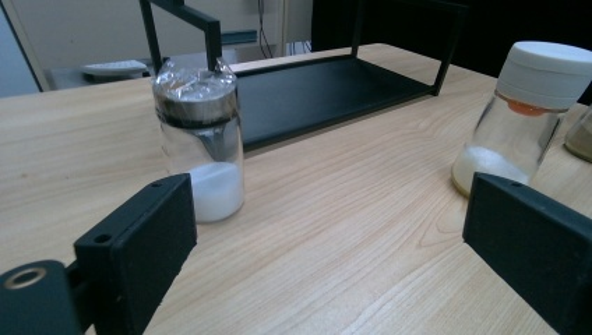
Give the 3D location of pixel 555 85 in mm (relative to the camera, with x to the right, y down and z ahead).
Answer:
(199, -63, 232)

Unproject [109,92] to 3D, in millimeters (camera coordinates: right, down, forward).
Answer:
(-298, -120, 481)

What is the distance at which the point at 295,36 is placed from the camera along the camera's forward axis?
1821 millimetres

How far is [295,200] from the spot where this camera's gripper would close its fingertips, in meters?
0.187

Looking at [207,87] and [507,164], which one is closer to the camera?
[207,87]

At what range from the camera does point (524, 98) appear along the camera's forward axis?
0.248 m

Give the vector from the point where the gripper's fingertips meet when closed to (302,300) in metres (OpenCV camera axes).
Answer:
(-0.005, 0.086, 0.099)

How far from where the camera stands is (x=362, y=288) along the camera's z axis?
0.224 metres

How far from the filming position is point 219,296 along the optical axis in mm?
211

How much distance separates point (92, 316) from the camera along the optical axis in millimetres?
61

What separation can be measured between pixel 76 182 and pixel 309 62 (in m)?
0.466

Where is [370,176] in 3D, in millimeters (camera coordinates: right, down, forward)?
(84, 10, 341)

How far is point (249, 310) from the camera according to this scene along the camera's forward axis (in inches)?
8.03

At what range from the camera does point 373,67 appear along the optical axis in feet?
2.089

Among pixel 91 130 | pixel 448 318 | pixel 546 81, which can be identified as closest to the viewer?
pixel 448 318

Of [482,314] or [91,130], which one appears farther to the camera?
[91,130]

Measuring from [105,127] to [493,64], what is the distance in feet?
3.131

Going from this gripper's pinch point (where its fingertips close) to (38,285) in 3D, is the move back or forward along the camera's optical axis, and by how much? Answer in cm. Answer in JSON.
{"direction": "back", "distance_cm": 6.0}

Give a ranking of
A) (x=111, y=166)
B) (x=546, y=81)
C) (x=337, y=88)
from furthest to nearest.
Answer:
(x=337, y=88) > (x=111, y=166) > (x=546, y=81)

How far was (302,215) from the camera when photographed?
0.282 m

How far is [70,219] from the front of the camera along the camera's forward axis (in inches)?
10.16

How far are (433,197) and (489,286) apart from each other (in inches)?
4.14

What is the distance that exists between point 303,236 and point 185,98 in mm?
145

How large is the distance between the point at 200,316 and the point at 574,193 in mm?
408

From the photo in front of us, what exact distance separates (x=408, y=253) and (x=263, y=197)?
0.141 meters

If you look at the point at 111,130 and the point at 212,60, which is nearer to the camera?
the point at 212,60

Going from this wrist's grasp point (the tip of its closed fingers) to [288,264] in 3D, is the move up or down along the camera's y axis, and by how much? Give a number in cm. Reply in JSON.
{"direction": "down", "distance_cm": 6.8}
